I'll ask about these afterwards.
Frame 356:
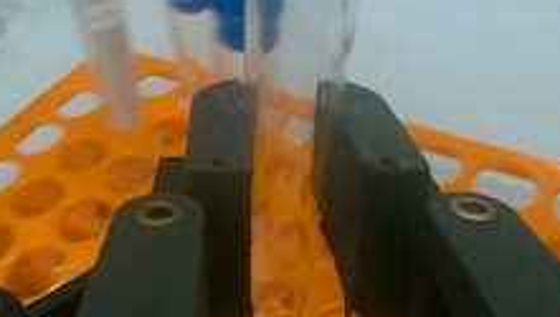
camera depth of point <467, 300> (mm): 63
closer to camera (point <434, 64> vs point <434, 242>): point <434, 242>
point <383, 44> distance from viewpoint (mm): 312
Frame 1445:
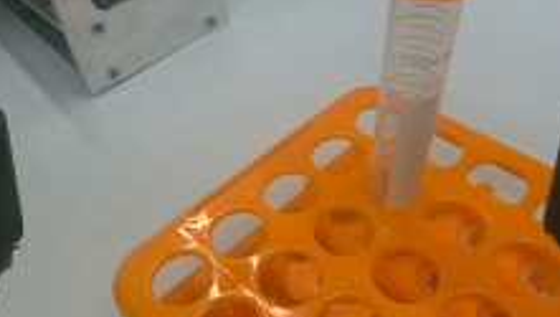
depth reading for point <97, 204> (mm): 251
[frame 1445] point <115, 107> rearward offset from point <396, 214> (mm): 130
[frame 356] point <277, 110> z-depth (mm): 78
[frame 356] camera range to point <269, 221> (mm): 89
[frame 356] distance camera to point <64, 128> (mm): 207
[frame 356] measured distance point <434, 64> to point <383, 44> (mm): 32
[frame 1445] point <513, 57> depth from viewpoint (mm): 293
